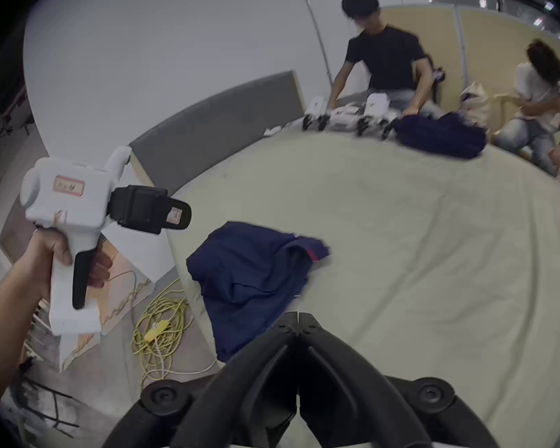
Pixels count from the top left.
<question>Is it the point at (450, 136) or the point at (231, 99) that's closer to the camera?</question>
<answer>The point at (450, 136)</answer>
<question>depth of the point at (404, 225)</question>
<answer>35.5 centimeters</answer>
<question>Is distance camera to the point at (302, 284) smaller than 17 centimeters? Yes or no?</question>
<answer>No</answer>
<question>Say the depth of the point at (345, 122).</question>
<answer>84.8 centimeters</answer>
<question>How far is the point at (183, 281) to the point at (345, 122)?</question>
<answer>95.3 centimeters</answer>
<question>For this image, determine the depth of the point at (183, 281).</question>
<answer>45.8 centimeters</answer>
